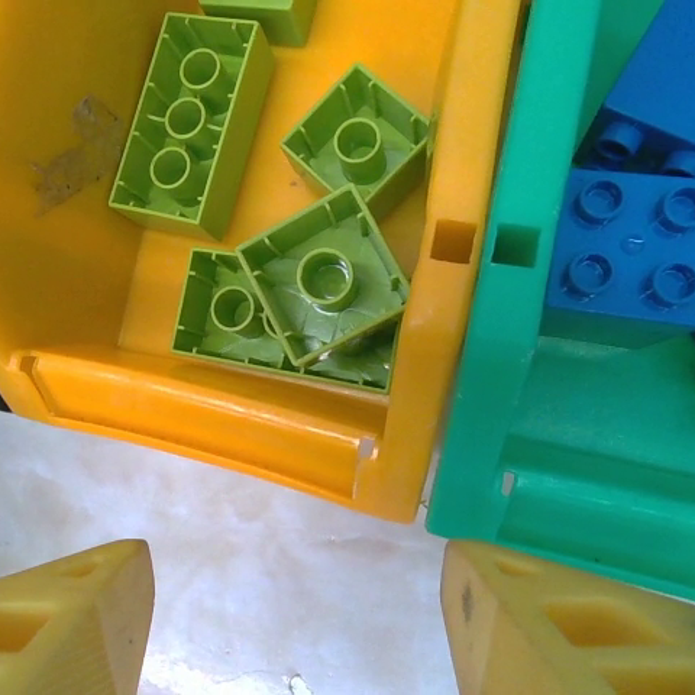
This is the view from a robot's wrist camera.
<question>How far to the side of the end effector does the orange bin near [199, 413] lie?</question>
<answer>left: 2.4 cm</answer>
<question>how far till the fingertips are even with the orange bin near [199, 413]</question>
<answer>5.2 cm</answer>
